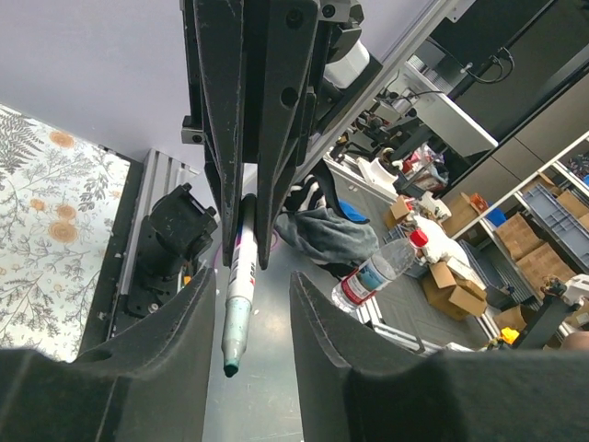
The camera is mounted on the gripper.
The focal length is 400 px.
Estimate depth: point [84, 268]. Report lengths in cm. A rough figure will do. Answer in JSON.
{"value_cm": 52}
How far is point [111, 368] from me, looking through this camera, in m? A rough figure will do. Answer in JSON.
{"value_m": 0.06}
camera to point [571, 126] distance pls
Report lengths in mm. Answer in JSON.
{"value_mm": 4250}
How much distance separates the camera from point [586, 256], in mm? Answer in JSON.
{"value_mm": 3463}
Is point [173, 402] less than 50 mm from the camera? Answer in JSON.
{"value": false}
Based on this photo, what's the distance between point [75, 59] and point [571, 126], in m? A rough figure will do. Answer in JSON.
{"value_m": 4.84}
